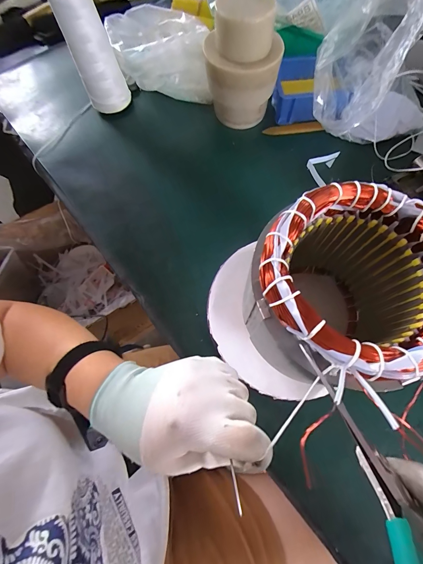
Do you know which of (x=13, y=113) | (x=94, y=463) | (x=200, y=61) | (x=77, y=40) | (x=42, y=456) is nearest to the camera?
(x=42, y=456)

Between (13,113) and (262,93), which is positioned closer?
(262,93)

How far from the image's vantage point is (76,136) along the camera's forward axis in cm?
45.1

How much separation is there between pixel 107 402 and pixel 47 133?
46.1 cm

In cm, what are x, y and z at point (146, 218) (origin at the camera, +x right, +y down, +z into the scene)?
(-10.0, -10.3, 41.8)

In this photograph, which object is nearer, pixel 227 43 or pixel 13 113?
pixel 227 43

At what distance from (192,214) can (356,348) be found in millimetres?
334

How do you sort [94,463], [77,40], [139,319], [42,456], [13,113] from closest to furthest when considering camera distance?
1. [42,456]
2. [94,463]
3. [77,40]
4. [13,113]
5. [139,319]

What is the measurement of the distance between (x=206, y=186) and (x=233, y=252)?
0.525 feet

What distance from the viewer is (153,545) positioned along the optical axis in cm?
36.5

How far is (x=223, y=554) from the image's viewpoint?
40.9 centimetres

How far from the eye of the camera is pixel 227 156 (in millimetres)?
446

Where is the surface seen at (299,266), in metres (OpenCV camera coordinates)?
(0.111, -0.021, 0.326)

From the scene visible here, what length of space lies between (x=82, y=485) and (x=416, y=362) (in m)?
0.30

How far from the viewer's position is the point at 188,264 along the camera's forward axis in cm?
36.9

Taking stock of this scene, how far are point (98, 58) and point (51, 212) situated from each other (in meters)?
0.50

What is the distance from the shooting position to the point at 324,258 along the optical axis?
294 millimetres

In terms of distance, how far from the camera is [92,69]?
1.273 ft

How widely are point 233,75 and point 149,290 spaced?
0.31m

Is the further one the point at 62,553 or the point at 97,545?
the point at 97,545

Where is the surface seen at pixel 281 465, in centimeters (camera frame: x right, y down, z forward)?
(7.6, 19.3, 29.4)

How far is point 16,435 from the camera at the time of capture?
240 mm

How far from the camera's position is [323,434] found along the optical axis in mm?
292
